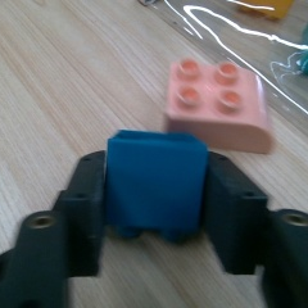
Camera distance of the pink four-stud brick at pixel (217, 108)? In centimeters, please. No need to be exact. Maybe 11 centimeters.
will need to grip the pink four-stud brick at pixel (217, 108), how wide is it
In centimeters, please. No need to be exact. That'd be about 4 centimeters.
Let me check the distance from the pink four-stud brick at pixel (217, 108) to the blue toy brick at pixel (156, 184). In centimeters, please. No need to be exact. Close to 5 centimeters.
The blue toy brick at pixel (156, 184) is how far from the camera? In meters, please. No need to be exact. It's about 0.08 meters away.
